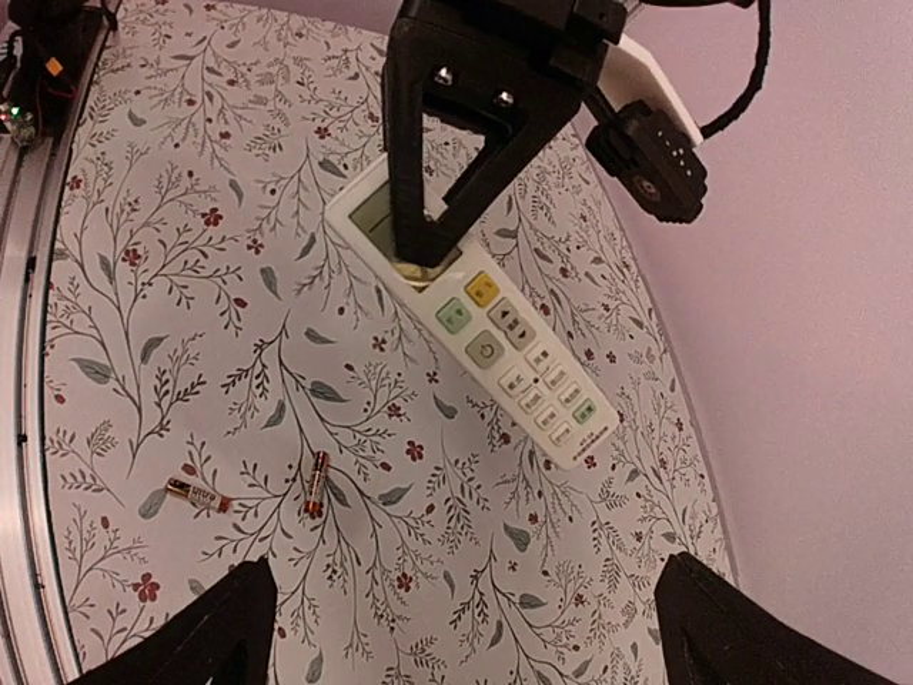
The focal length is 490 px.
Q1. Should you shift left or right to be lined up with the batteries at (200, 495)?
[A] right
[B] left
A1. [B]

Q2. how far is the batteries at (200, 495) in front of gripper along the direction its pointing
[A] 47.3 centimeters
[B] 32.0 centimeters
[C] 14.7 centimeters
[D] 21.7 centimeters
A2. [C]

